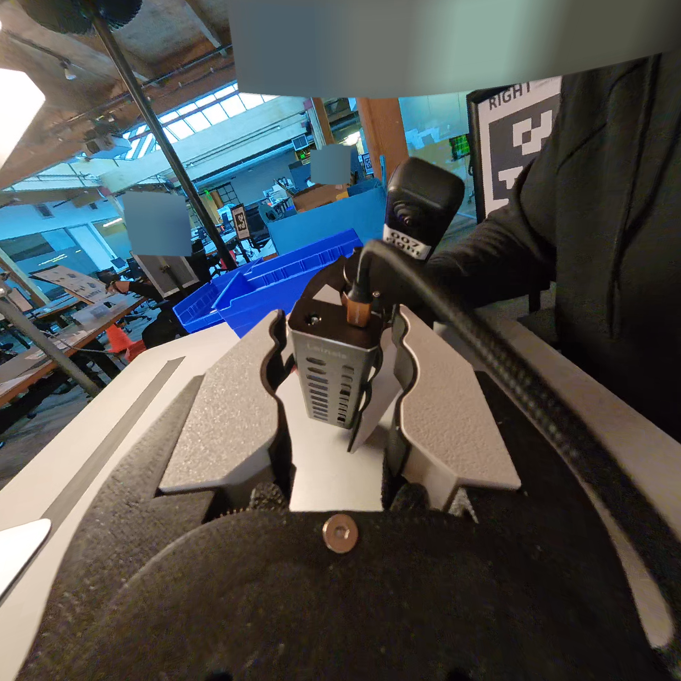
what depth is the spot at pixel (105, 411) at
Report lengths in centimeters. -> approximately 52.4 cm
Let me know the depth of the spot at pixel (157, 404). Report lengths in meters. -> approximately 0.480 m
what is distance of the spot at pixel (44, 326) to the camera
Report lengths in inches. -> approximately 174.2 in
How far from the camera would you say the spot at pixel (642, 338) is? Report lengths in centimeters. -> approximately 23.2 cm
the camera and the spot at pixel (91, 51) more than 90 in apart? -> yes
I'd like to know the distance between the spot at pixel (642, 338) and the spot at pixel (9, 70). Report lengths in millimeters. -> approximately 754 mm
